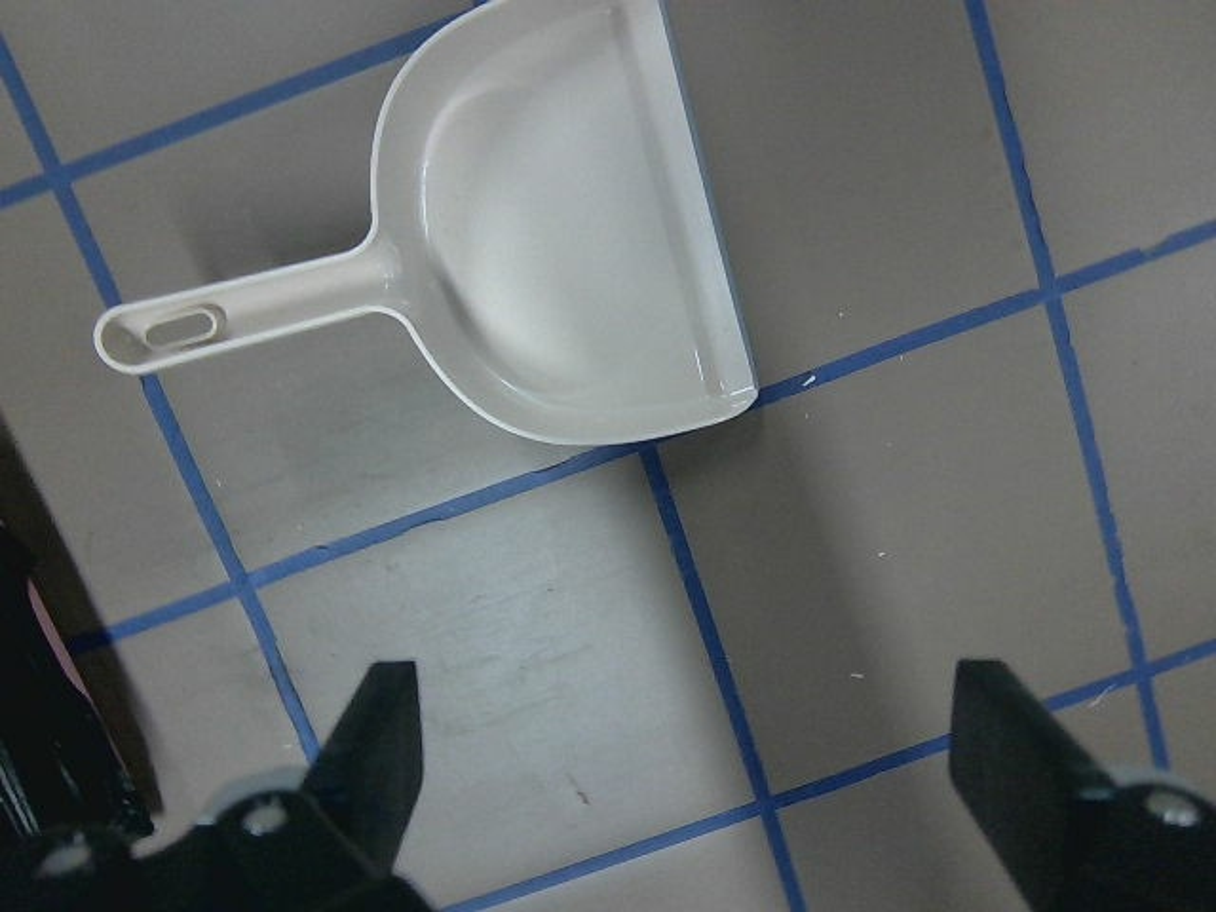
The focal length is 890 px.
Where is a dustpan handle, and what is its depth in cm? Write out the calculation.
Pixel: (154, 333)
Opposite edges: (98, 348), (392, 273)
Apparent size = √((392 - 98)² + (348 - 273)²) = 303 px
Actual size ≈ 12.9 cm
Distance = focal length · actual size / apparent size = 890 · 12.9 / 303 = 37.9 cm
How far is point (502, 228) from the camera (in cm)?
46.8
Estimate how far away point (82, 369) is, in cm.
47.7
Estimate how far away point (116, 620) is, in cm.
50.1
